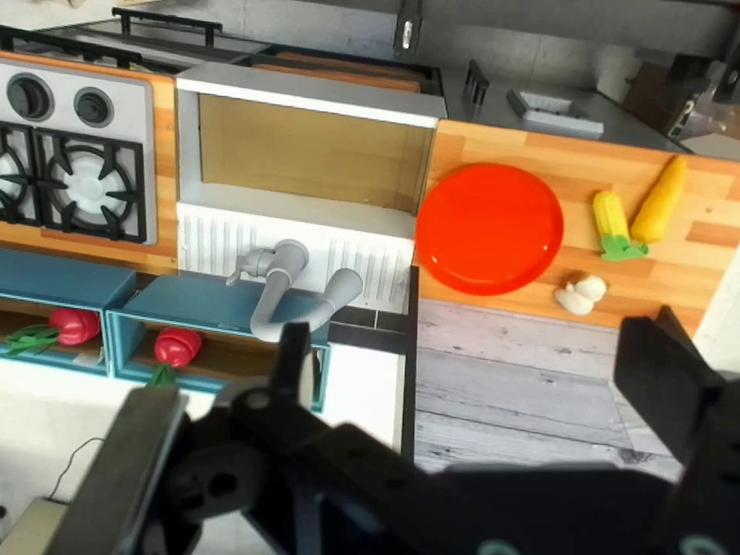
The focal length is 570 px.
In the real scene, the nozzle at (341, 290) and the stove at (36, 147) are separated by 43.4 cm, point to point.
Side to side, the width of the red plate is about 17.9 cm.
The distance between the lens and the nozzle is 71.5 cm.
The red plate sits 71.0 cm from the camera.
